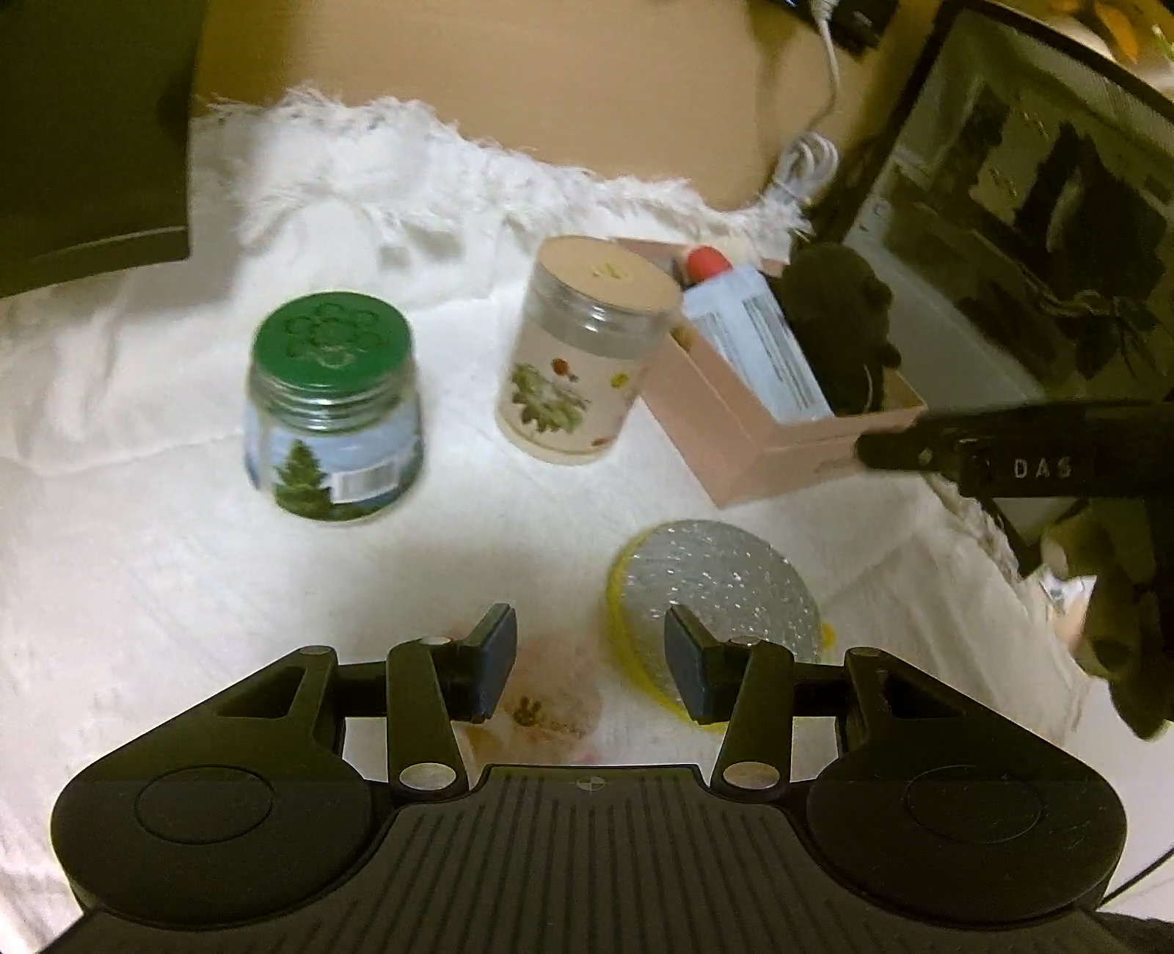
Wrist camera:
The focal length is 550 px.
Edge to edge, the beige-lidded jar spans 6.2 cm.
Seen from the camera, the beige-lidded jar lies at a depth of 22.4 cm.
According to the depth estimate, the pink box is 28.5 cm from the camera.
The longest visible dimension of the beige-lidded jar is 11.7 cm.
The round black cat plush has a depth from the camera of 30.8 cm.
